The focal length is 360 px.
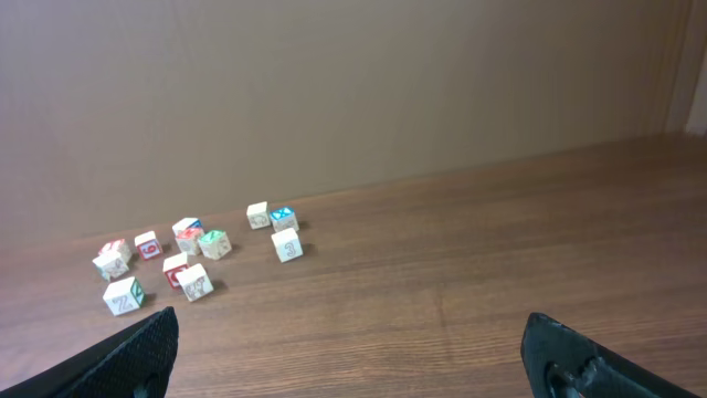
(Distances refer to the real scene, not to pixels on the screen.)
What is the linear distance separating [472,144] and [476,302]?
1.126 ft

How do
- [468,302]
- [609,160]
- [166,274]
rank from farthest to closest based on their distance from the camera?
[609,160] > [166,274] > [468,302]

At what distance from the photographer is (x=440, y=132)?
606mm

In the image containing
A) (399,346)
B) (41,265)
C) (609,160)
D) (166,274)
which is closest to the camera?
(399,346)

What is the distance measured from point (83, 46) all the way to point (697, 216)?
2.771 feet

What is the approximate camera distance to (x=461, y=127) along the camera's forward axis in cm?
60.4

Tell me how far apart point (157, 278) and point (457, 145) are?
51.1cm

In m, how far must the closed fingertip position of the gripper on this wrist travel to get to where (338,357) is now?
0.25

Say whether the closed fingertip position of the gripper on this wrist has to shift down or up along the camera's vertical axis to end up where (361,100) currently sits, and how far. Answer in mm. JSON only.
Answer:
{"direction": "up", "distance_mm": 194}

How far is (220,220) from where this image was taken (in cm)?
62.9

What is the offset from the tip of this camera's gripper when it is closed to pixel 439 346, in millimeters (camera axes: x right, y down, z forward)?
(77, 93, 214)

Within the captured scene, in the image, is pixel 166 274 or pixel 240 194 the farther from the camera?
pixel 240 194

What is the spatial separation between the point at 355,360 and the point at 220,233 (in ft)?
0.96

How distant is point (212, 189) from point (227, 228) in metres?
0.09

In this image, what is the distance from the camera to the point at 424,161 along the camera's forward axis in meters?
0.63

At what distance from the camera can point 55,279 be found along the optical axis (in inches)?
21.79

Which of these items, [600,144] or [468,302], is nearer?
[468,302]

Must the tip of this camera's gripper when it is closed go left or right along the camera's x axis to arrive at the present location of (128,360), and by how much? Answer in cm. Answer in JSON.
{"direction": "left", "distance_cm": 4.6}

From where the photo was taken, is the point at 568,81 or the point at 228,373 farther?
the point at 568,81

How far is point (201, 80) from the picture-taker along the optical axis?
0.56 metres

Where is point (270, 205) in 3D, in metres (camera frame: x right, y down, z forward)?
(-0.144, 0.012, 0.644)

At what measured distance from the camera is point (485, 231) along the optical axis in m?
0.45

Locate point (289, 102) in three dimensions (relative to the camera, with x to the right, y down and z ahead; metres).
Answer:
(-0.097, -0.155, 0.581)

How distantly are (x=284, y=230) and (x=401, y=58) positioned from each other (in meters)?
0.32

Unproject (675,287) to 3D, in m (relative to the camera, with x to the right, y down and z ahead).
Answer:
(0.292, 0.081, 0.318)

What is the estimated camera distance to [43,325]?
44.7cm

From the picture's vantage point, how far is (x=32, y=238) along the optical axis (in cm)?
68.1
